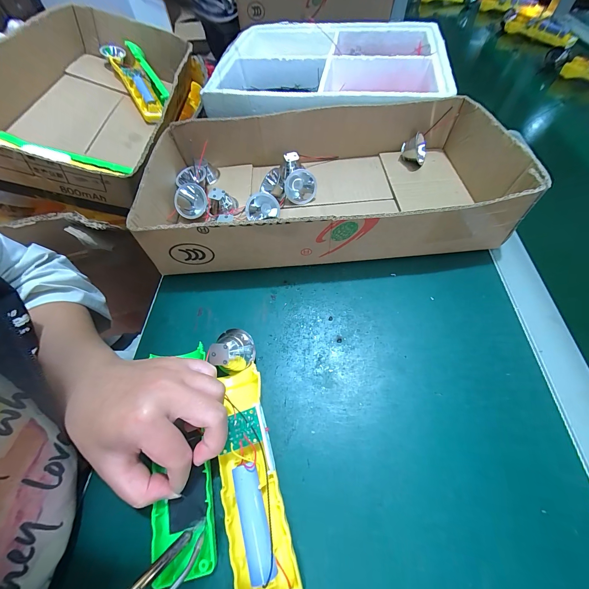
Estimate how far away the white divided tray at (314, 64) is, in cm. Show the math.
Opposite edges: (204, 85), (450, 62)
True size ~ 44.3 cm
Apparent size = sqrt((450 - 204)**2 + (85 - 62)**2) = 247 px
Focal length ~ 270 px
Depth = focal length * true size / apparent size = 270 * 44.3 / 247 = 48.4 cm
